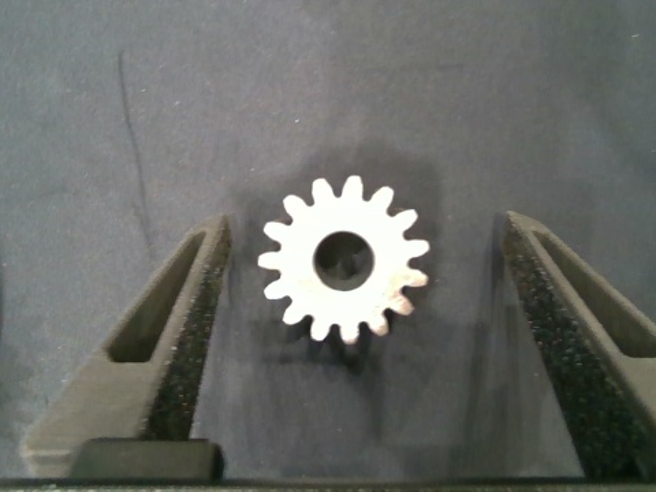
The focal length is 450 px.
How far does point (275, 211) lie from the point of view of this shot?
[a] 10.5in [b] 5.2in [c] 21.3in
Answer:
b
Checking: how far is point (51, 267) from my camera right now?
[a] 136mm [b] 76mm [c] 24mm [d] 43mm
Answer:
a
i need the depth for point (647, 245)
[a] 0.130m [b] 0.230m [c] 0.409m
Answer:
a
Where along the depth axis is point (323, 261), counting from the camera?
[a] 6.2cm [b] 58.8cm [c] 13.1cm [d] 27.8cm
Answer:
c
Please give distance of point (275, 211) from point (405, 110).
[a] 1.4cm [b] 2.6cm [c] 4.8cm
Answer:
c
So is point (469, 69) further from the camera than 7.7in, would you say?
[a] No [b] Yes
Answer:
a
